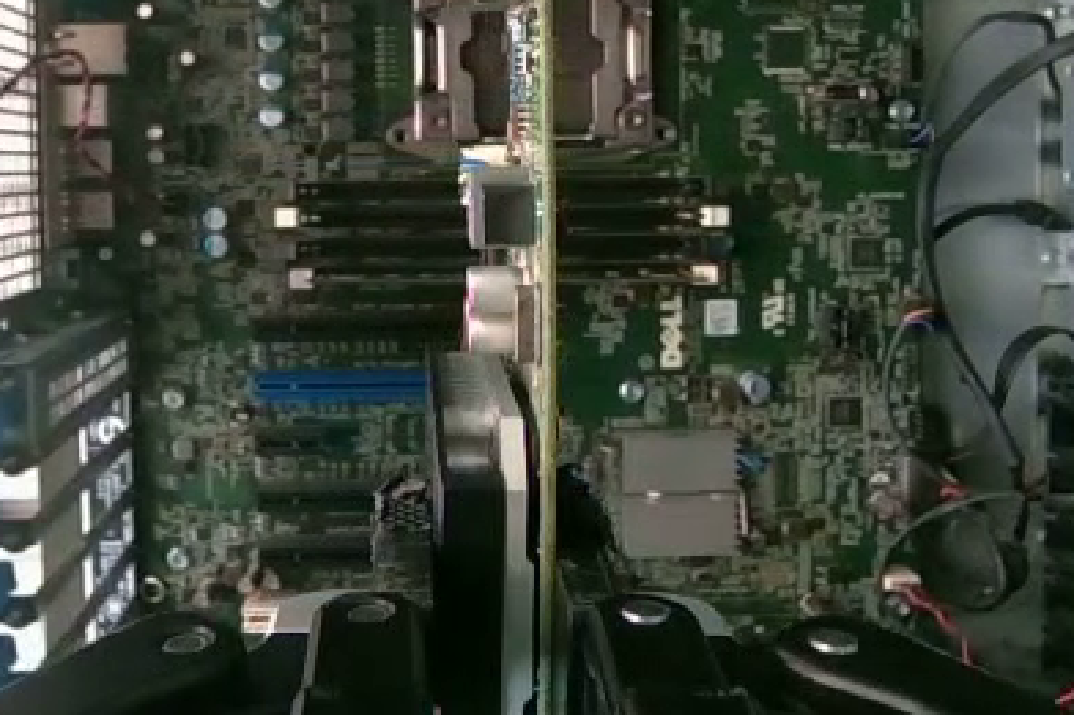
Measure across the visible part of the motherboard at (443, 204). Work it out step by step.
Real size ≈ 29.6 cm
Edge pixels: (71, 199), (906, 212)
Size in pixels = √((906 - 71)² + (212 - 199)²) = 835 px
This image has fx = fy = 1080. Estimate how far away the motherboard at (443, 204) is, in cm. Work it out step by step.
Distance from the camera = focal length · real size / size in pixels = 1080 · 29.6 / 835 = 38.3 cm
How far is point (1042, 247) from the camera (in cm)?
40.3
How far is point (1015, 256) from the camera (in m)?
0.40
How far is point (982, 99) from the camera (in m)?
0.35
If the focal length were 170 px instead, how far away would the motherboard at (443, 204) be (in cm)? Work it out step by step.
Distance from the camera = focal length · real size / size in pixels = 170 · 29.6 / 835 = 6.0 cm
